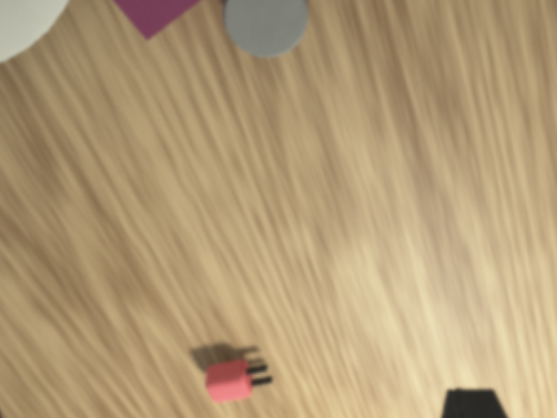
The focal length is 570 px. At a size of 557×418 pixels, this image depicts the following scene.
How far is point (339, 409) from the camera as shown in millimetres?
477

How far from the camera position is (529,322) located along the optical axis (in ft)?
1.364

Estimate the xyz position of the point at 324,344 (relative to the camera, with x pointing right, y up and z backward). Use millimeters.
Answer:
(34, -101, -437)

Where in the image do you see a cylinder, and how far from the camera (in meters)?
[265, 12], 0.282 meters

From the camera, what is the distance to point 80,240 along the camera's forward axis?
1.291 ft

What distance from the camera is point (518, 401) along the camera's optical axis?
0.462 meters

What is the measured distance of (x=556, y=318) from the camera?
412 mm

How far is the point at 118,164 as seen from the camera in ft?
1.177

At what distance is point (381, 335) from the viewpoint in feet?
1.409

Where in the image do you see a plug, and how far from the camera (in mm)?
[234, 380], 432 mm

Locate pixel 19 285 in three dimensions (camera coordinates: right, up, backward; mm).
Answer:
(-186, -54, -419)

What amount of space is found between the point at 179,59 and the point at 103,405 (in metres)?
0.311

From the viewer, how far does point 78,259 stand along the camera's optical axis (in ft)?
1.321
